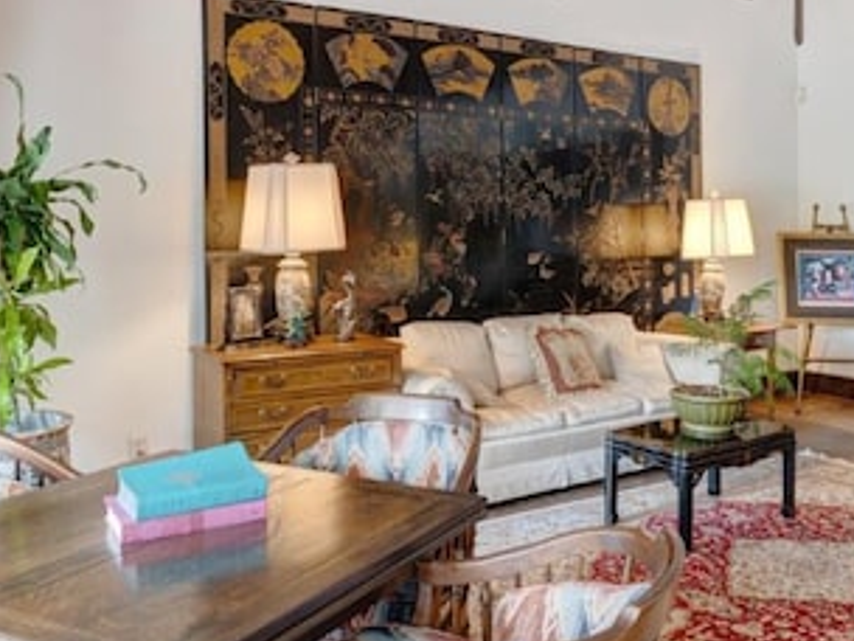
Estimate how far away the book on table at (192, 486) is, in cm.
179.3
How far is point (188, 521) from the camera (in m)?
1.744
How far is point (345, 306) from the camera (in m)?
4.545
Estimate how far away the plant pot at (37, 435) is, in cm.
334.2
